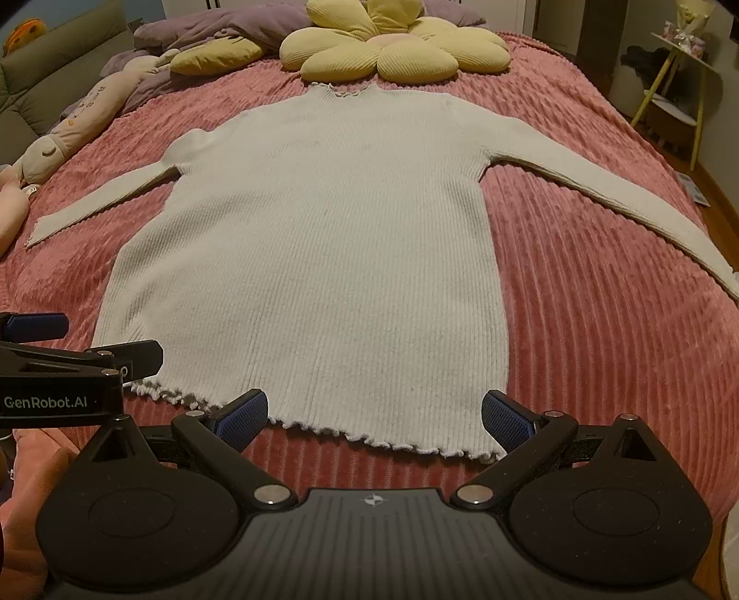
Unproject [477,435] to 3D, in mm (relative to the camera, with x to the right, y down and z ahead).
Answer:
(69, 82, 211)

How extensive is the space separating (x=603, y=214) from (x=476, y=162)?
0.160 metres

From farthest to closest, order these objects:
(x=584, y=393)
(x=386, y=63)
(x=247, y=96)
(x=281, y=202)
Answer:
(x=247, y=96) → (x=386, y=63) → (x=281, y=202) → (x=584, y=393)

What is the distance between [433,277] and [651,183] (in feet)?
1.282

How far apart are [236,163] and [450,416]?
397 mm

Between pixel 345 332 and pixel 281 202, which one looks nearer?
pixel 345 332

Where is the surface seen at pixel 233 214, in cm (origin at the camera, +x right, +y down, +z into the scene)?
(-14.9, -10.4, 33.5)

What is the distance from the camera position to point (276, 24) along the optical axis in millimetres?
664

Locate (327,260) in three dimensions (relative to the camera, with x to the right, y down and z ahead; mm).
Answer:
(-40, -45, 293)

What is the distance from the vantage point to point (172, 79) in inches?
28.53

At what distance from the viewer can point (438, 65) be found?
0.504m

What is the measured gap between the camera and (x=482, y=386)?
22.5 centimetres

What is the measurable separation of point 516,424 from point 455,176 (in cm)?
30.5

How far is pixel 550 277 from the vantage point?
26.8 cm

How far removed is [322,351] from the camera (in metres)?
0.252

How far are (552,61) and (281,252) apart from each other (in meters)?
0.937

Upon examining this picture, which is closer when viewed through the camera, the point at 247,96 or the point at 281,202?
the point at 281,202

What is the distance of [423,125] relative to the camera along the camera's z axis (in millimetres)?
412

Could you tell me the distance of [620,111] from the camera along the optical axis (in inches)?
62.24

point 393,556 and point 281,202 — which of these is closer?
point 393,556

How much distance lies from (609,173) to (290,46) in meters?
0.723

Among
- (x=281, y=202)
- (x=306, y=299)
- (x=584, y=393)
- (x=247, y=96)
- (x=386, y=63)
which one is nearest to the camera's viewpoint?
(x=584, y=393)

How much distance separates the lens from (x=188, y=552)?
35mm
